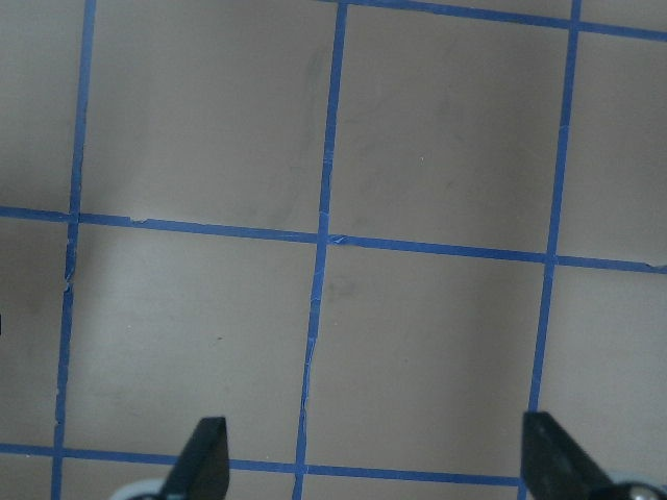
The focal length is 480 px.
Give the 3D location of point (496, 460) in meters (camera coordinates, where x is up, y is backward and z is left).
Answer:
(-0.218, -0.502, -0.168)

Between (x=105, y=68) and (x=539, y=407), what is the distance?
55.2 centimetres

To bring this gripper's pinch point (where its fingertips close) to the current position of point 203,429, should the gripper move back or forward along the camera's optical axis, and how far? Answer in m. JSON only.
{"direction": "back", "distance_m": 0.023}

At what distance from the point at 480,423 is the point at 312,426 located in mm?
174

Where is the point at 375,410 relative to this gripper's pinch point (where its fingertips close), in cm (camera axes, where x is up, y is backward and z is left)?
(-10.5, -33.3, -2.9)

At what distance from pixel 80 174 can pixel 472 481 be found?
50.2 cm

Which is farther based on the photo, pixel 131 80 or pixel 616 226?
pixel 616 226

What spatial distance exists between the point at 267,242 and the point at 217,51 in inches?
7.55

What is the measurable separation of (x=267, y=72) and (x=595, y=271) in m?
0.390

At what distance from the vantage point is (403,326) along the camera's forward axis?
0.492 meters

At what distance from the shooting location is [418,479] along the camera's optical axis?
1.636 ft

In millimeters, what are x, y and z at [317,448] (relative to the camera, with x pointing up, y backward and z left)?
(-200, -491, 18)

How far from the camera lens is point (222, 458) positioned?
0.460 feet

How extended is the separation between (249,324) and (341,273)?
10.5cm

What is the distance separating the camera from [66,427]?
477 millimetres

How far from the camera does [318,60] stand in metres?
0.476

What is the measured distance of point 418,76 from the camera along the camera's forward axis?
481mm

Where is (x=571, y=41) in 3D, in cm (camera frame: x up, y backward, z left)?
(21.3, -48.8, -23.9)

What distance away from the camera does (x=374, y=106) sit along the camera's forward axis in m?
0.481

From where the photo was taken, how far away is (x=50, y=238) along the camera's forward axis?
0.469m

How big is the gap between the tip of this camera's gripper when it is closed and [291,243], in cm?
33.3

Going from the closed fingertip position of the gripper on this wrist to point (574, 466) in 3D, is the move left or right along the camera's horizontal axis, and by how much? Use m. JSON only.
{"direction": "right", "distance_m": 0.045}

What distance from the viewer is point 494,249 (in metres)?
0.493
